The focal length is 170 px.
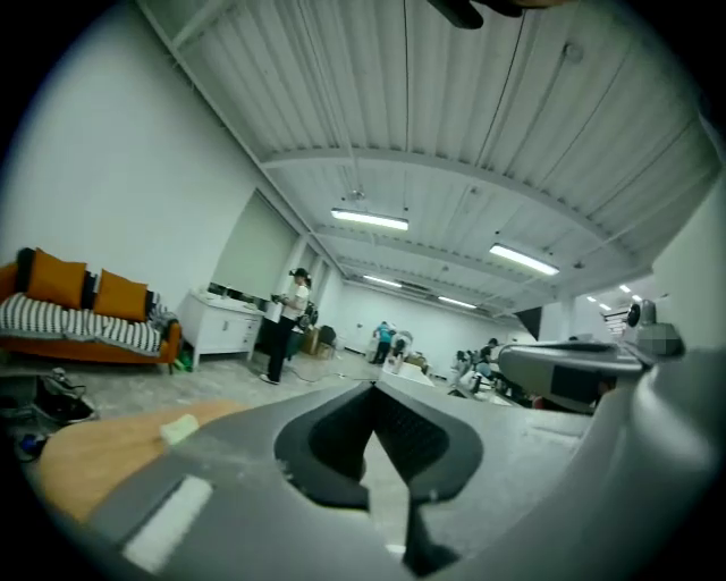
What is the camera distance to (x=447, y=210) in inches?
87.51

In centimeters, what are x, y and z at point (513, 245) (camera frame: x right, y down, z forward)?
(243.8, -85.6, 231.6)

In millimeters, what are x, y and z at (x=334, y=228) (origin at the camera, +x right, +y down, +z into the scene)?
(-811, -1570, 3759)

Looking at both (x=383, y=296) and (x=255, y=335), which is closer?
(x=255, y=335)

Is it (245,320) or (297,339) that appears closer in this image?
(245,320)

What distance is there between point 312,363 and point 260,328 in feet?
4.334

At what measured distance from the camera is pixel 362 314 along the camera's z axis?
17.373 ft

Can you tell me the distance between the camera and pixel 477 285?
4.188m

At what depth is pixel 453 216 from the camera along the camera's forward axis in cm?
229.2

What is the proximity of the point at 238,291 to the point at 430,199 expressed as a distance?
11.108ft

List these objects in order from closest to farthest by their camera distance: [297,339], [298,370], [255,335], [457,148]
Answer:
[457,148], [255,335], [298,370], [297,339]

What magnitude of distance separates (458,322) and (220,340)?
18.474 ft

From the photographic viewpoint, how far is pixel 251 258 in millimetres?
2628

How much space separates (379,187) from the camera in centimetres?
221.2

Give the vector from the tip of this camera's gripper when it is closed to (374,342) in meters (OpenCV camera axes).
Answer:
(0.173, 1.361, 5.004)

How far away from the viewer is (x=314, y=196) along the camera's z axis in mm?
2768

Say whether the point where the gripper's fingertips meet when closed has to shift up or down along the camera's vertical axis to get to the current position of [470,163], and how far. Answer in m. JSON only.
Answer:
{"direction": "up", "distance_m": 1.466}

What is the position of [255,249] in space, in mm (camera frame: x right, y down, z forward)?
(-2021, -842, 2663)

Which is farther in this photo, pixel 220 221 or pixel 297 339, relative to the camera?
pixel 297 339

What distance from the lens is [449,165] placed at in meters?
1.417

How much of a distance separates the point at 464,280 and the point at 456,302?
2.739ft

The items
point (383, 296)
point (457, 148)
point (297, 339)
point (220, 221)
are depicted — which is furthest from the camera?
point (383, 296)

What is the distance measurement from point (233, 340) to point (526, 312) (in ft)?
21.008

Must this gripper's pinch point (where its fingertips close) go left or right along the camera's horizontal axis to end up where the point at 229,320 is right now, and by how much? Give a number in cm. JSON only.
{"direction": "left", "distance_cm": 182.8}

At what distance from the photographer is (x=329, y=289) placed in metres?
5.092

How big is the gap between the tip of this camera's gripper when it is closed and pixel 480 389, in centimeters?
191.9

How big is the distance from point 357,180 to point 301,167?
93.7 cm
